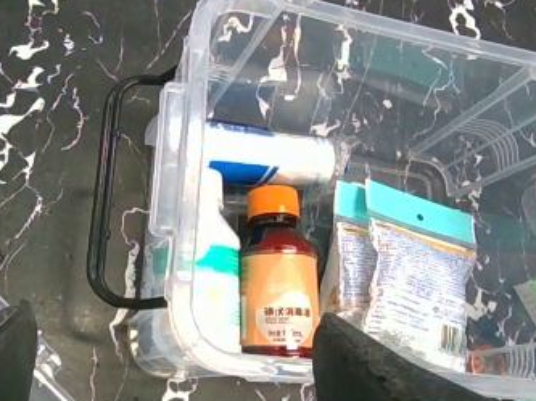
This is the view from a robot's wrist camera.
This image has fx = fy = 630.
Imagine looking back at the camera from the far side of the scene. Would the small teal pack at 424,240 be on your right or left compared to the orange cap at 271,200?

left

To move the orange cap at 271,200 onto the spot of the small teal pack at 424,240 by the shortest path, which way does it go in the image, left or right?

right

